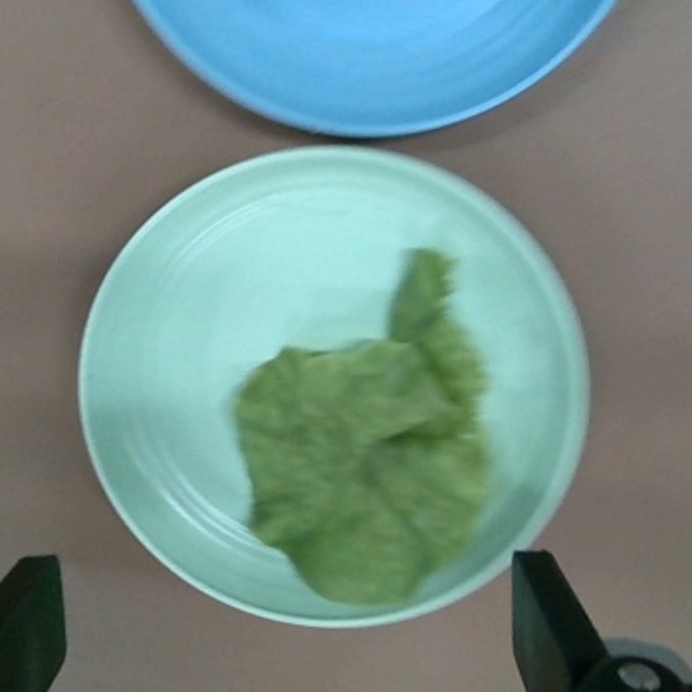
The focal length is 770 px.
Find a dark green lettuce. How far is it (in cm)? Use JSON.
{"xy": [367, 459], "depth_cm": 32.3}
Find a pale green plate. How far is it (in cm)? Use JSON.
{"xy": [177, 357], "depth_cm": 33.3}
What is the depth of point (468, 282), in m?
0.320
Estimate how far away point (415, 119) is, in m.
0.296
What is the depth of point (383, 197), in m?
0.315
